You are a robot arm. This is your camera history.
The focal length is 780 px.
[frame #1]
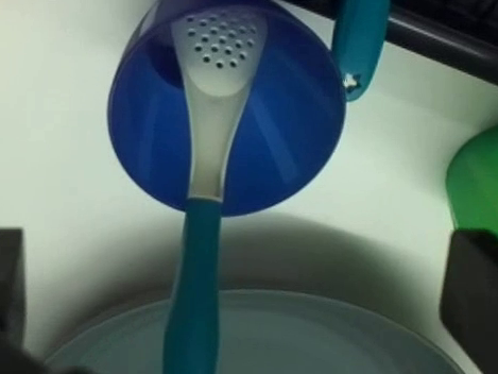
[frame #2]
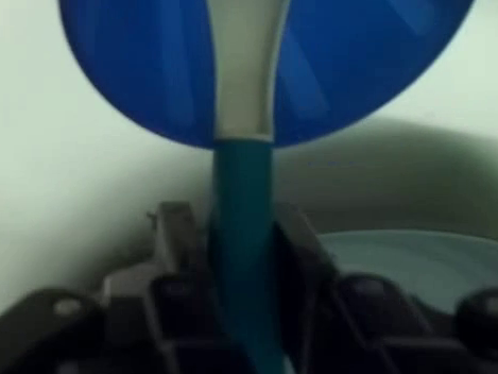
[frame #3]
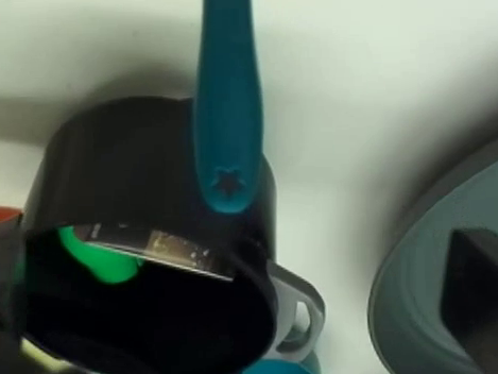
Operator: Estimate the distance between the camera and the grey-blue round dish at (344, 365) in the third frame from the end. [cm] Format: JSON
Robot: {"answer_cm": 42.3}
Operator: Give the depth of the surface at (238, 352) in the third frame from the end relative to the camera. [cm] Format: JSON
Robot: {"answer_cm": 41.3}
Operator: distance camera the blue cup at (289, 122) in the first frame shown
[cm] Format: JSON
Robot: {"answer_cm": 27.6}
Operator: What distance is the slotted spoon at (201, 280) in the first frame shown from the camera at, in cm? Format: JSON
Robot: {"answer_cm": 25.7}
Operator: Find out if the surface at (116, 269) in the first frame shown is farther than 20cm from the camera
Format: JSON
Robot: {"answer": true}
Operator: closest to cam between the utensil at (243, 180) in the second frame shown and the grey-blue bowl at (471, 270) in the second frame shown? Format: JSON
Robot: {"answer": "utensil"}
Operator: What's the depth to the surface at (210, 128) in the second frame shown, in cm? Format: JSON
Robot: {"answer_cm": 16.2}
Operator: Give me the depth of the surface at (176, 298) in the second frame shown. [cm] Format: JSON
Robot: {"answer_cm": 12.6}
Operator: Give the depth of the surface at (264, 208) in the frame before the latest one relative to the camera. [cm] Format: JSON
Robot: {"answer_cm": 15.5}
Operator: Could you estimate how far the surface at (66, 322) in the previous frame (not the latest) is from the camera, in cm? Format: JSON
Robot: {"answer_cm": 11.3}
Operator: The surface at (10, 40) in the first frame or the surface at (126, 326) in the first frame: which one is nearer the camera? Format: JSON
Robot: {"answer": "surface at (10, 40) in the first frame"}
